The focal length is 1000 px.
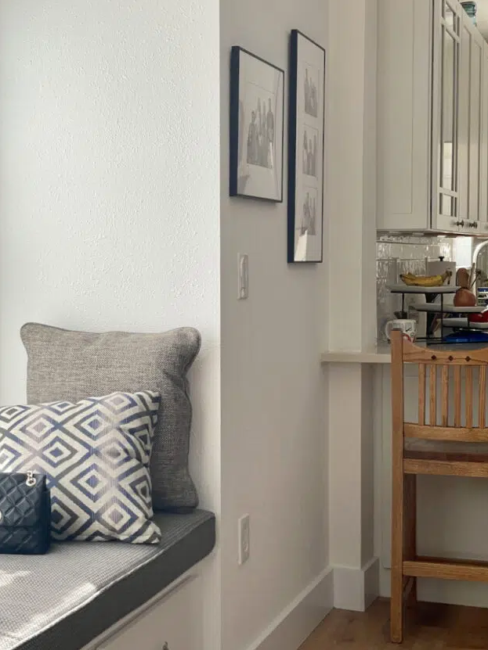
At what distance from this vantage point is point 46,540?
2149 millimetres

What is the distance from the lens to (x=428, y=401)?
3563 millimetres

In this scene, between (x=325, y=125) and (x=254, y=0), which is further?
(x=325, y=125)

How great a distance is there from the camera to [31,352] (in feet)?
8.51

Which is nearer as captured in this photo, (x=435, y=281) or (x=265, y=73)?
(x=265, y=73)

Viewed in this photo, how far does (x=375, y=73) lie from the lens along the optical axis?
3.60 meters

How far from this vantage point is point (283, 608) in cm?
304

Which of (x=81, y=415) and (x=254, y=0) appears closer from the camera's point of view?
(x=81, y=415)

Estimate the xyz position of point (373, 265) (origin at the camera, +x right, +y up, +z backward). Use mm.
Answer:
(466, 215, -3605)

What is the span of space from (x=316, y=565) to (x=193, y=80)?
1698 millimetres

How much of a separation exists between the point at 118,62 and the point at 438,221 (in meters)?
1.72

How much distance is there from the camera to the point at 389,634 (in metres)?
3.22

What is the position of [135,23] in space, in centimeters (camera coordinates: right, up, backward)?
(-28, 78, -259)

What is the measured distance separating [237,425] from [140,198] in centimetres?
65

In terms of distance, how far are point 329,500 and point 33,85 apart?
1.72m

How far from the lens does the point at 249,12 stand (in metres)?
2.67

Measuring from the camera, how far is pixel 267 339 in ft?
9.40

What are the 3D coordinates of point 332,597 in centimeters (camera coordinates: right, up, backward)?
(31, -95, -349)

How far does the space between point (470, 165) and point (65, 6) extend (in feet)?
8.52

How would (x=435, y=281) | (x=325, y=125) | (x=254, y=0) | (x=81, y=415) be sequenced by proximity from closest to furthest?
(x=81, y=415), (x=254, y=0), (x=325, y=125), (x=435, y=281)

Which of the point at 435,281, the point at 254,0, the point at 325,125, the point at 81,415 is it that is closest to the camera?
the point at 81,415

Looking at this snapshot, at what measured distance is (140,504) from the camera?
7.45 feet

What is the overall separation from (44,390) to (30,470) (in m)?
0.31
